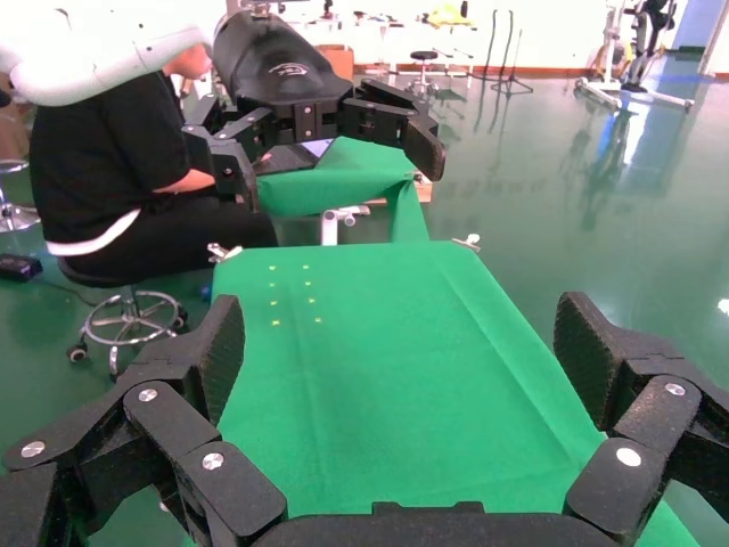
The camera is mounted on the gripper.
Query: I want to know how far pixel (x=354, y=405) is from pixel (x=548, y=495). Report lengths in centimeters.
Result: 27.9 cm
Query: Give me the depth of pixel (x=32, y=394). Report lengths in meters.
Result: 1.376 m
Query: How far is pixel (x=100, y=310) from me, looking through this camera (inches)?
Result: 66.0 in
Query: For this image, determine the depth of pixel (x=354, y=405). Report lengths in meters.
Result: 0.719 m
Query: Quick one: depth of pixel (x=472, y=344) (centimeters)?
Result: 83.9 cm
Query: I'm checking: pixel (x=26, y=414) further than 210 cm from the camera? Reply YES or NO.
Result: NO
